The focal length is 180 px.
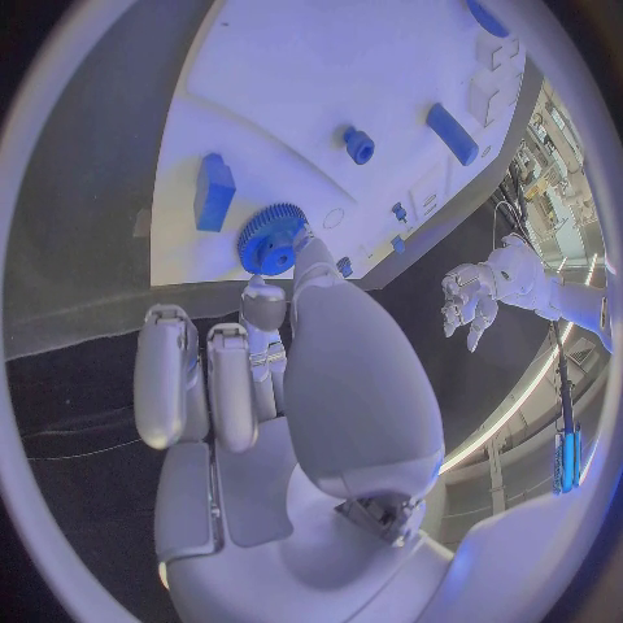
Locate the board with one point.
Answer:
(300, 78)

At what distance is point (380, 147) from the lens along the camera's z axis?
0.09 meters

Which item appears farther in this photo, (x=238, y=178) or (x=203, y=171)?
(x=238, y=178)

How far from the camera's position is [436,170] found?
0.15 meters

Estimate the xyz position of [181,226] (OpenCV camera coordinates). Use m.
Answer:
(-0.076, -0.042, 0.086)

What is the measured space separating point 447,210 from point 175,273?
0.48 metres

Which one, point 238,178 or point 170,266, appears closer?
point 238,178

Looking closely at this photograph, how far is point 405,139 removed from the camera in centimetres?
9.0

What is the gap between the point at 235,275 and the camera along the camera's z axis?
0.519 feet

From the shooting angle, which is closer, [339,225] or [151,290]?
[151,290]

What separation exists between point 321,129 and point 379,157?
0.06 m

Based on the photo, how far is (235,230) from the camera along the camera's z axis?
4.49 inches

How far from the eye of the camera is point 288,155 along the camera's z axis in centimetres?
8.5

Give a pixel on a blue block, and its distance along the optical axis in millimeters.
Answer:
(214, 191), 58 millimeters

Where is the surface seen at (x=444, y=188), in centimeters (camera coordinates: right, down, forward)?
(21.3, -15.1, 19.3)

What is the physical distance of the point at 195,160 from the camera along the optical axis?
0.06m

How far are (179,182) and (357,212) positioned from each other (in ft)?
0.52

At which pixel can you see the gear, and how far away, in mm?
(270,236), 117 mm

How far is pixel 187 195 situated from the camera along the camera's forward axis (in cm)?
7.4

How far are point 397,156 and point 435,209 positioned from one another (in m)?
0.23
